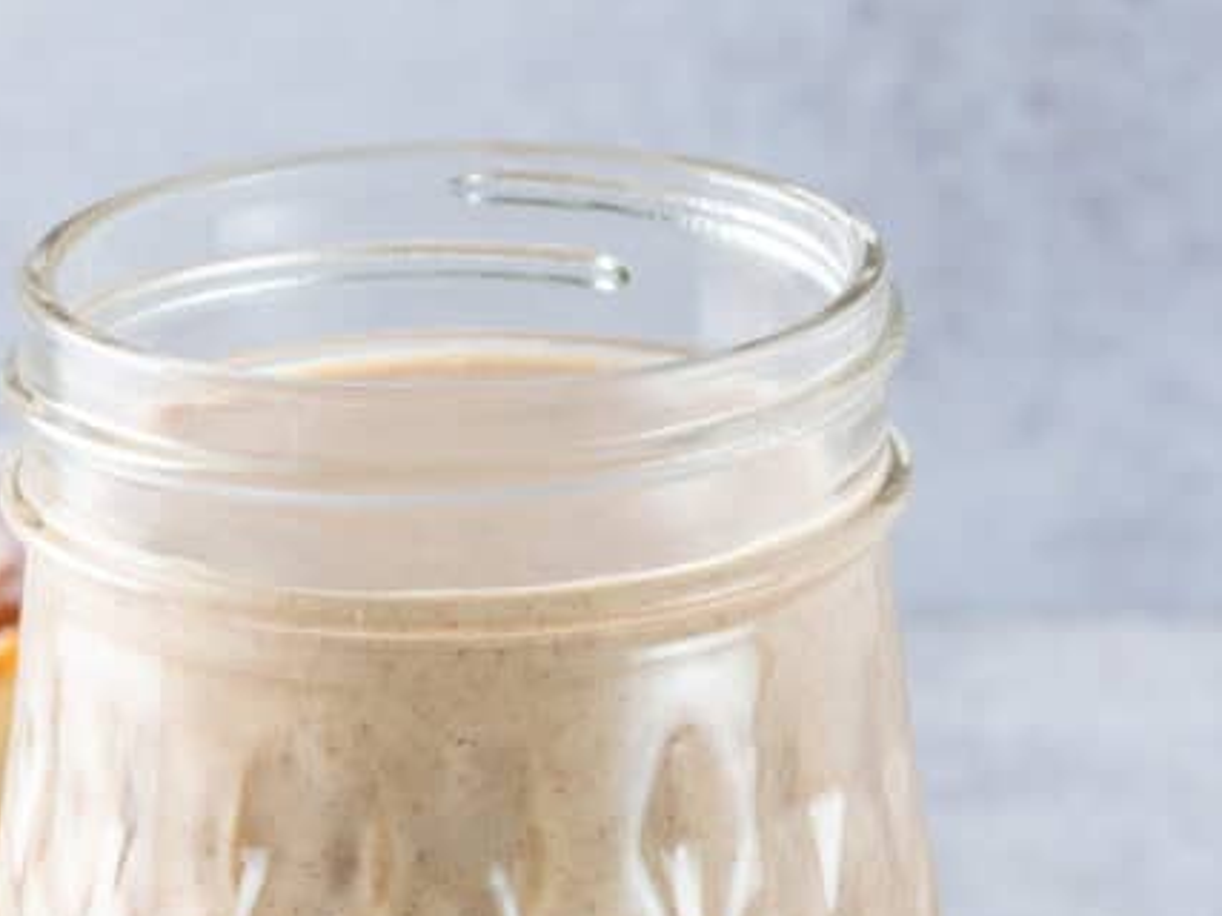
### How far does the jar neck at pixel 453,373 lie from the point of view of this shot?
About 54.2 centimeters.

